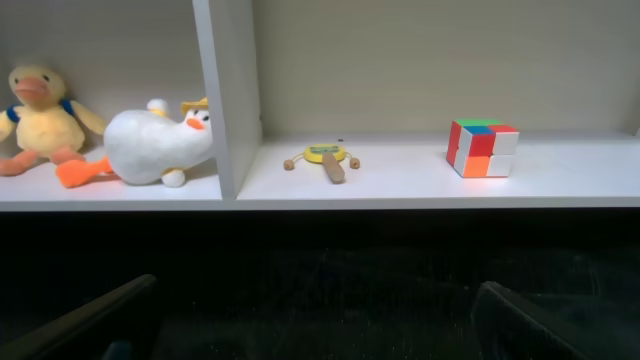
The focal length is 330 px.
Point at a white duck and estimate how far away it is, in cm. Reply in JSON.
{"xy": [150, 148], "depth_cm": 32.4}
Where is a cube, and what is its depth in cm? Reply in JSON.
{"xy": [483, 148], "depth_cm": 33.2}
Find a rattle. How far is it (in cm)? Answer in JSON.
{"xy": [325, 159], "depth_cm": 38.4}
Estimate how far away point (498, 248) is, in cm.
37.2
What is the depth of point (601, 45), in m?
0.428
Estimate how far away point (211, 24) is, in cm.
26.5
